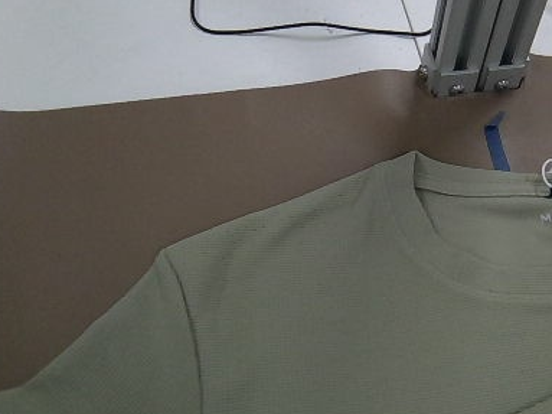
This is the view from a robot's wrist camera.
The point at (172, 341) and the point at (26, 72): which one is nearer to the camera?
The point at (172, 341).
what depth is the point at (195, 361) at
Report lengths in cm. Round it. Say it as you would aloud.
Thirty-six centimetres.
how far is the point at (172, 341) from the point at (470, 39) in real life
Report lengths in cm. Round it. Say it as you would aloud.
Twenty-six centimetres.
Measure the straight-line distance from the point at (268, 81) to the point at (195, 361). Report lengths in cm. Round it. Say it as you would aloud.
Thirty-three centimetres.
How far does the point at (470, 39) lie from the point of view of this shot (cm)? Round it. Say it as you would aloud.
Forty-two centimetres.
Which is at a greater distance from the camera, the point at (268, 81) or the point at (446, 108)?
The point at (268, 81).
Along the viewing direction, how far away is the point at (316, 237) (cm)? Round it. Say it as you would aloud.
Forty centimetres.
